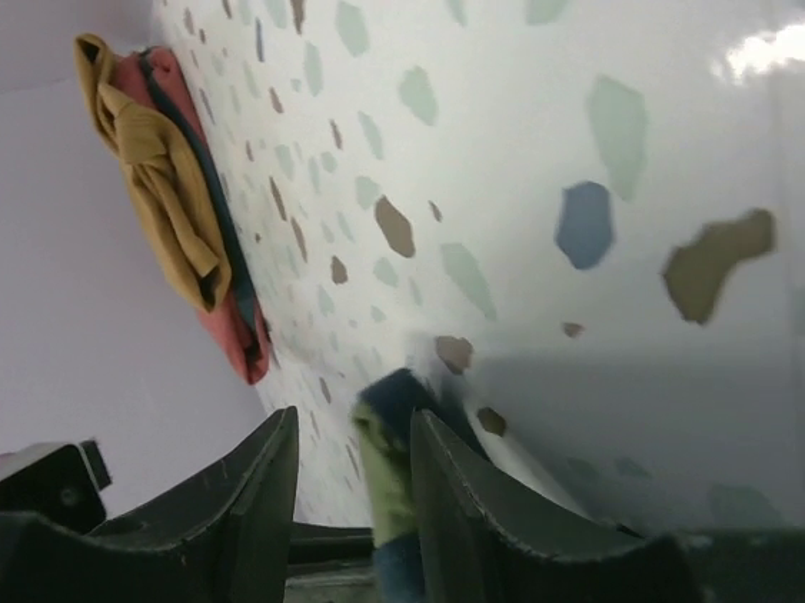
1. From this photo, how wide is the cloth at pixel column 165, row 179? Answer in meters.
The width across the cloth at pixel column 165, row 179 works out to 0.048 metres.
2. What is the distance between the camera and the cloth at pixel column 165, row 179? Answer in meters.
Looking through the camera, the cloth at pixel column 165, row 179 is about 0.356 metres away.
